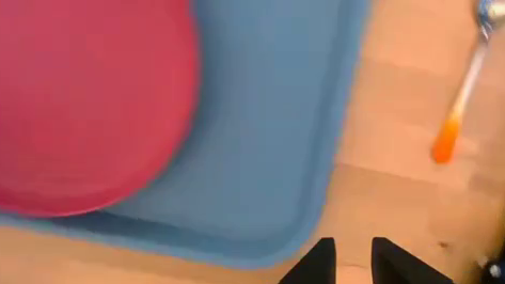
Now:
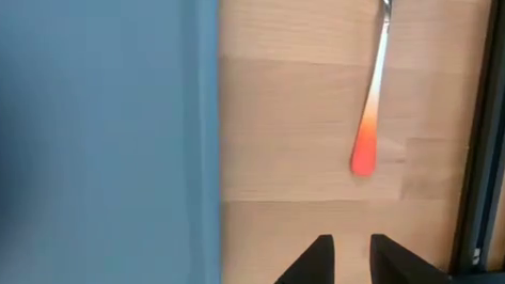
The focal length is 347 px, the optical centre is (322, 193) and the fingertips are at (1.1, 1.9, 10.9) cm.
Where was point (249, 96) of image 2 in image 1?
[370, 88]
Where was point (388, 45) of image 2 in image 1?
[481, 67]
